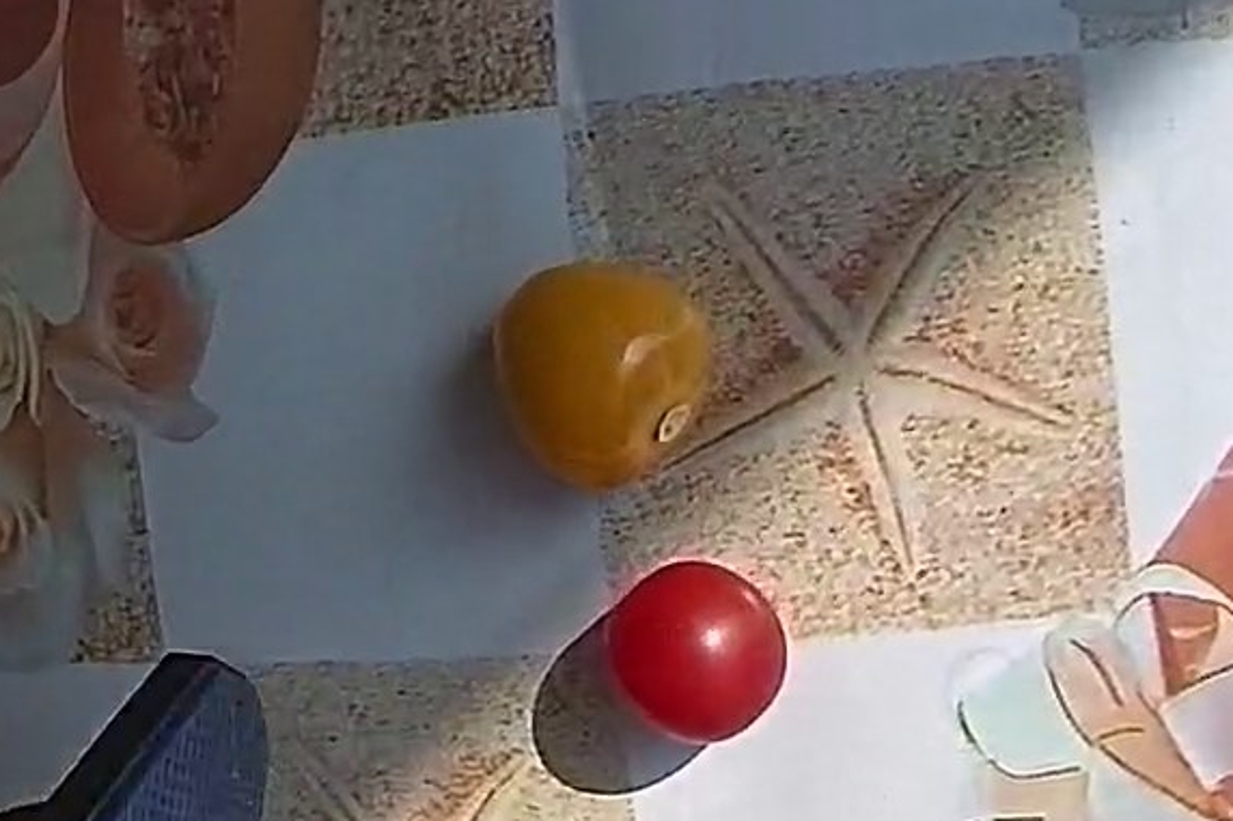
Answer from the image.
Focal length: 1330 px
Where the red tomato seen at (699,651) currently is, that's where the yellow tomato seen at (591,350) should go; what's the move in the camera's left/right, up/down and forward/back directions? Right by 0.011 metres, down by 0.032 metres, forward by 0.001 metres.
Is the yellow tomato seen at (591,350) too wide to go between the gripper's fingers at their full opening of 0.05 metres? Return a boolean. False
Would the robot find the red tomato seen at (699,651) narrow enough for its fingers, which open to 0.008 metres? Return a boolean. False
